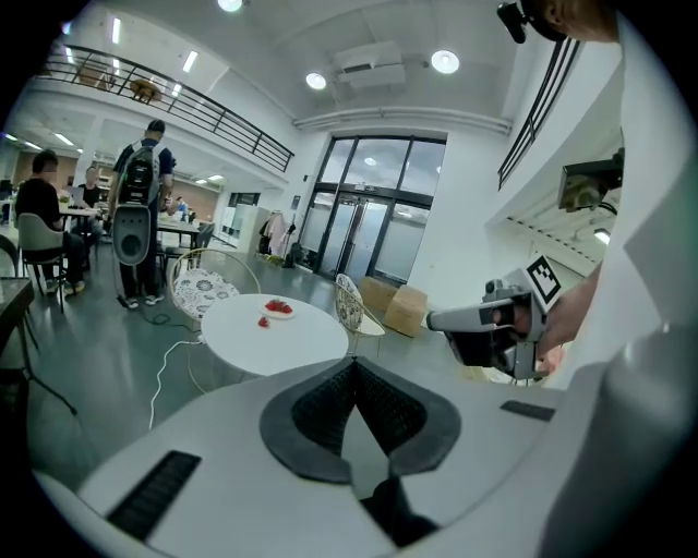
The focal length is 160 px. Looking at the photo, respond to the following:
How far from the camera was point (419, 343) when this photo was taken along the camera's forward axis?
7.826 ft

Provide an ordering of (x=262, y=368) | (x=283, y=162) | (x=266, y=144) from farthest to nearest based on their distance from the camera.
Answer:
1. (x=283, y=162)
2. (x=266, y=144)
3. (x=262, y=368)

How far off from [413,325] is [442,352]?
681 millimetres

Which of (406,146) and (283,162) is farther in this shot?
(283,162)

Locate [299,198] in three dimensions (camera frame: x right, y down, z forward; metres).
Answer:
(-1.528, -2.266, 4.375)

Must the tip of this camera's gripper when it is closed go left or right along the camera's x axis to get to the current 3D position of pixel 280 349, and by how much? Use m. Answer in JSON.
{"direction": "left", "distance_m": 0.204}

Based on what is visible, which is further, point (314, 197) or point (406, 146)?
point (314, 197)

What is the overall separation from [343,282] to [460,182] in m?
3.574

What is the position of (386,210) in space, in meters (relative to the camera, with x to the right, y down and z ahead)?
(0.832, -1.623, 3.818)

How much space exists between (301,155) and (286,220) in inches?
87.06

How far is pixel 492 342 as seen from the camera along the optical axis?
18.8 cm

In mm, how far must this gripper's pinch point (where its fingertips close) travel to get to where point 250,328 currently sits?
472

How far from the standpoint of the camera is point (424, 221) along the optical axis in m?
3.495

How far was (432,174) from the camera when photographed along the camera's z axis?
332.9 centimetres

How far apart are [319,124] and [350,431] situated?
6383 mm

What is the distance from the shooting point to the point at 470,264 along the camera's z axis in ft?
9.395

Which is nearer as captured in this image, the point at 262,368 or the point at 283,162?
the point at 262,368

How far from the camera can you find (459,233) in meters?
2.930

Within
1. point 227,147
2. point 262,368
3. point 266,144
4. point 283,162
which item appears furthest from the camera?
point 283,162

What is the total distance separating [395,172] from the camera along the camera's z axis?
3.677 metres

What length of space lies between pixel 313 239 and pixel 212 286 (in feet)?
12.954

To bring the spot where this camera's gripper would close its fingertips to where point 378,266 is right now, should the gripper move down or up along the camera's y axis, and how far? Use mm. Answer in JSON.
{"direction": "up", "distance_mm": 316}

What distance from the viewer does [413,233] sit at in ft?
11.826

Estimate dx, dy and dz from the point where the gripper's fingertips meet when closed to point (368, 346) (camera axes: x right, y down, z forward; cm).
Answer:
(17.9, 77.2, 177.6)

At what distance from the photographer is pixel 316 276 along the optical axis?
4.516 m

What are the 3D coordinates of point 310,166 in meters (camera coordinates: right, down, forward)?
(-1.241, -3.282, 4.250)

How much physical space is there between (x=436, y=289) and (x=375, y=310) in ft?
4.342
